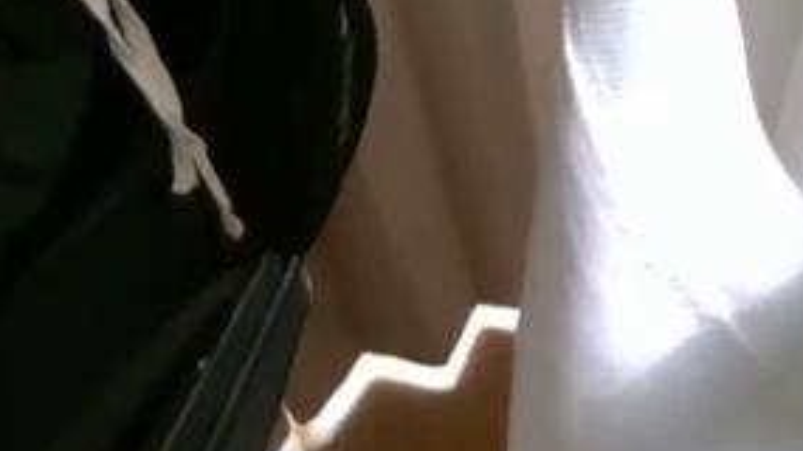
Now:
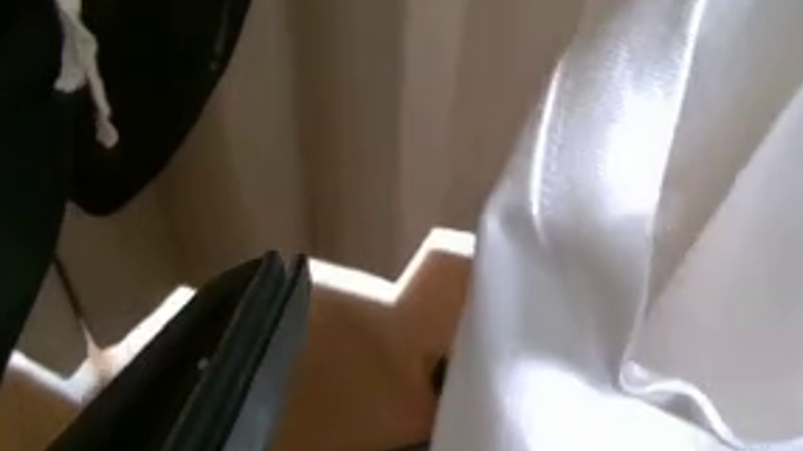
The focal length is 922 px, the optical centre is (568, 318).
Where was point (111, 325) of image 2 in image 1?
[308, 401]
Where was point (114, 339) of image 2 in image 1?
[312, 413]
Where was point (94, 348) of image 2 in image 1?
[294, 423]
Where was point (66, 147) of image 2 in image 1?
[201, 245]
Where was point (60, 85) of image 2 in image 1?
[176, 189]
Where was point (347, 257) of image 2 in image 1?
[514, 301]
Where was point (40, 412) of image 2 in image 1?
out of view
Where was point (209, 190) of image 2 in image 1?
[371, 260]
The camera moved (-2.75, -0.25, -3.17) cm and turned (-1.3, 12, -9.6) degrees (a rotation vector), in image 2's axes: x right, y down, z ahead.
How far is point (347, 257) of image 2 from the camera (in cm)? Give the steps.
In image 1: (514, 301)
Lens distortion: small
Without the rotation = (514, 301) rotated by (1.3, -12, 9.6) degrees = (321, 253)
Parallax in x = 321 − 347 = -26 px
Pixels from centre = 321 − 568 = -247 px
Depth = (focal length × move right − pixels from centre × move ahead) ÷ parallax = (922 × (-2.75) − (-247) × (-3.17)) ÷ (-26) = (-2535.5 − 782.99) ÷ (-26) = -3318.49 ÷ (-26) = 127.6 cm
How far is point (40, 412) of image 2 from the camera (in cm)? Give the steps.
In image 1: out of view, so can't triangulate
Estimated depth ≈ 114.1 cm
